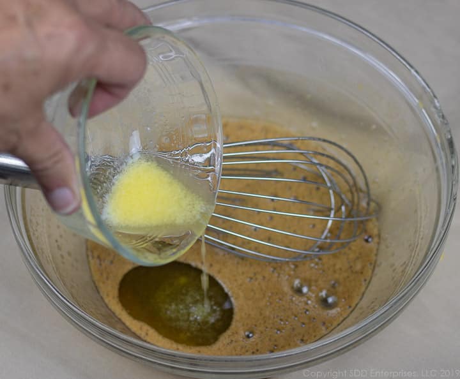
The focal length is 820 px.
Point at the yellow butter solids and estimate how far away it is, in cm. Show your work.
Position in the image: (150, 199)
Endpoints: (110, 193), (205, 207)
Apparent size = sqrt((205 - 110)**2 + (207 - 193)**2) = 96 px
Physical size ~ 4.2 cm
Distance = focal length * physical size / apparent size = 820 * 4.2 / 96 = 35.9 cm
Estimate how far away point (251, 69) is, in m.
0.51
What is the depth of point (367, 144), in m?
0.49
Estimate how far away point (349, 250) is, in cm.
45.4
